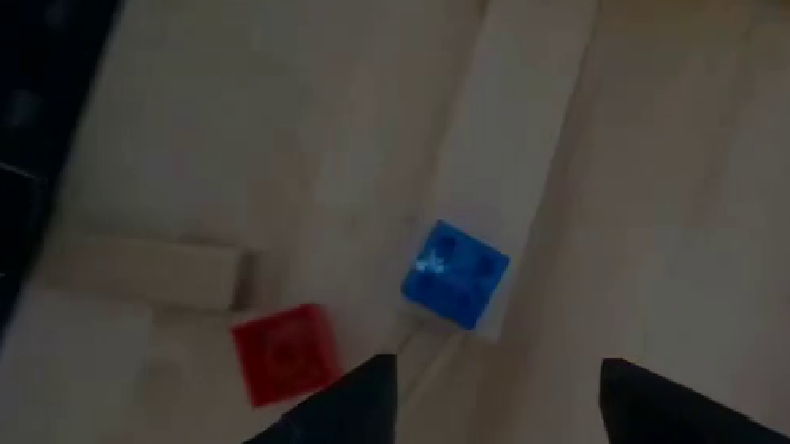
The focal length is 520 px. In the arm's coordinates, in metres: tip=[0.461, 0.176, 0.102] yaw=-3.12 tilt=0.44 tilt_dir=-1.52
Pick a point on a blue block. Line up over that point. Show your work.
Blue block: at (454, 273)
Going straight down, the gripper lands at: (484, 353)
Offset right in the picture: about -0.011 m
Offset up in the picture: about 0.031 m
Picture right, in the arm's axes = (cos(yaw), sin(yaw)) = (cos(-3.12), sin(-3.12)) = (-1.000, -0.022)
Picture up, in the arm's axes = (-sin(yaw), cos(yaw)) = (0.022, -1.000)
Move = offset right * picture right + offset up * picture up = -0.011 * (-1.000, -0.022) + 0.031 * (0.022, -1.000) = (0.012, -0.031) m
Goal = tip + move = (0.461, 0.176) + (0.012, -0.031) = (0.473, 0.145) m
Length of the move = sqrt(0.012^2 + (-0.031)^2) = 0.033 m
Lined up before the move (within 0.02 m)? 0.033 >= 0.02, so no
